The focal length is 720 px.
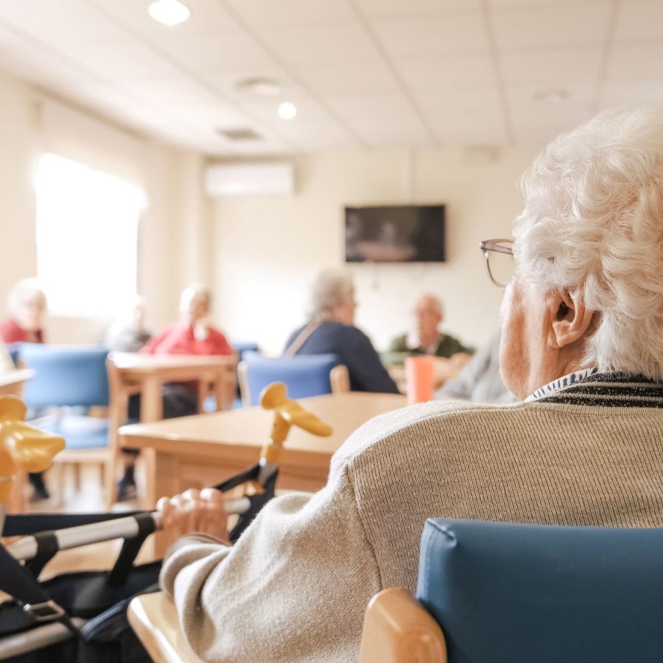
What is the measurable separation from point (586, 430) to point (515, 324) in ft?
0.82

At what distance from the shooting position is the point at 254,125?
19.2 feet

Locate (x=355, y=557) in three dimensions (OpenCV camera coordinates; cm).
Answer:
(2, 19, 59)

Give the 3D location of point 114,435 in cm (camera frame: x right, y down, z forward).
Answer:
(-95, 45, 315)

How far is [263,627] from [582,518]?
0.30m

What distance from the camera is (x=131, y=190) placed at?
20.6 ft

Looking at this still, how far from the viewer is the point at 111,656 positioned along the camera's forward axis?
0.94m

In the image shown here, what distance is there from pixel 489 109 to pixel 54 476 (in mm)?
3871

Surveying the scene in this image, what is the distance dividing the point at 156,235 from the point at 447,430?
6.41m

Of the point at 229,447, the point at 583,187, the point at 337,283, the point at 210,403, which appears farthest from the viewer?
the point at 210,403

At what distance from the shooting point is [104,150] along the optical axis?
5770mm

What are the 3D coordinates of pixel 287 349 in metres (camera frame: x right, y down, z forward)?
(-0.18, 0.07, 2.90)

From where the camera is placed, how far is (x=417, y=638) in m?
0.43

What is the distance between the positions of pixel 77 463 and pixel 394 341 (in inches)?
85.6

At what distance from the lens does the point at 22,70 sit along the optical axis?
15.5ft

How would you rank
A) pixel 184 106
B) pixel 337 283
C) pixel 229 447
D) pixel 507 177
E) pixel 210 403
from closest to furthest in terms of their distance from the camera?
pixel 229 447 → pixel 337 283 → pixel 210 403 → pixel 184 106 → pixel 507 177

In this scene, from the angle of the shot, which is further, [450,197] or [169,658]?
[450,197]

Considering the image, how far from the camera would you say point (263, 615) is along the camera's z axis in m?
0.67

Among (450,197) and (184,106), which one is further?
(450,197)

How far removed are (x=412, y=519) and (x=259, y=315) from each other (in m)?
6.54

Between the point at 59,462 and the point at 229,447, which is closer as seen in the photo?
the point at 229,447

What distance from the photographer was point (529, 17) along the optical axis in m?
3.64

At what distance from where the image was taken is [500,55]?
13.8ft
